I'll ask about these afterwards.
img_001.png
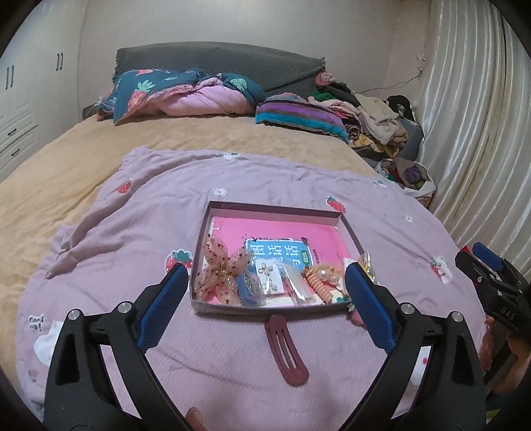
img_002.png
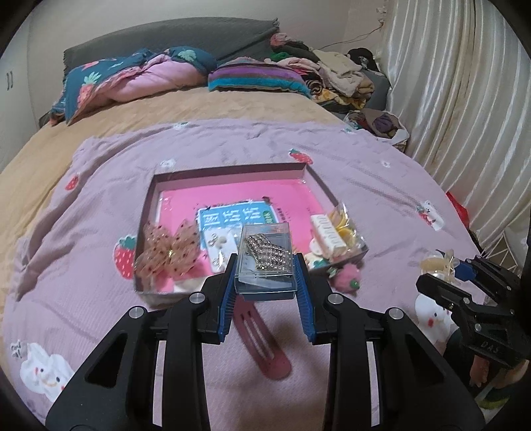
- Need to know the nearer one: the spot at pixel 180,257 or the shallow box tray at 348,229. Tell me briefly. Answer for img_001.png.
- The spot at pixel 180,257, it seems.
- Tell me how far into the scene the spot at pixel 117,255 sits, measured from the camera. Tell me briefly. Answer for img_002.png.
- 234 mm from the camera.
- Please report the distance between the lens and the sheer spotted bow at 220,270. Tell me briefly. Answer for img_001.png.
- Approximately 293 mm.
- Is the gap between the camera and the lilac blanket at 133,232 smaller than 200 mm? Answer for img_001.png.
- No.
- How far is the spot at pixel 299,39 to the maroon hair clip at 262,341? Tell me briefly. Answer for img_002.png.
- About 2376 mm.
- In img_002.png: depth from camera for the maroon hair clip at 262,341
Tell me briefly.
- The camera is 191 mm from the maroon hair clip at 262,341.
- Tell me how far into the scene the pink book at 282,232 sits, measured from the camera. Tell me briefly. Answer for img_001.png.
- Roughly 422 mm.
